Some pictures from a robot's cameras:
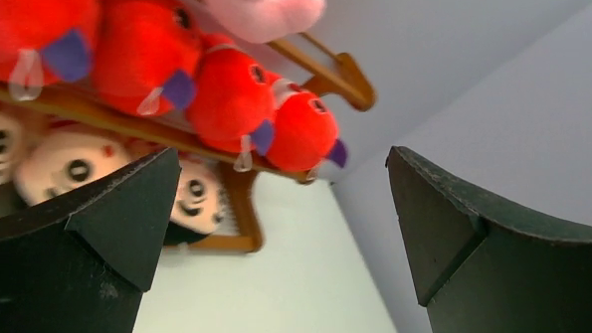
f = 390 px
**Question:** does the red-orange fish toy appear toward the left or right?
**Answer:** Left.

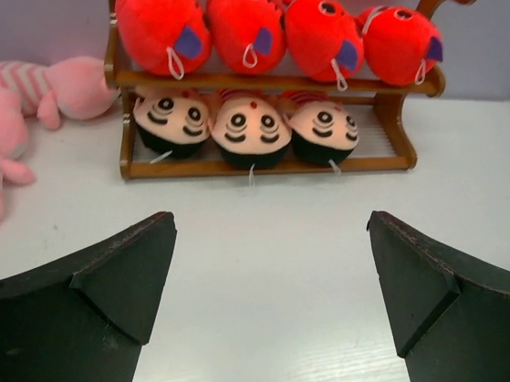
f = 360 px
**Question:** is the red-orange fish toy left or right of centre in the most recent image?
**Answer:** Right.

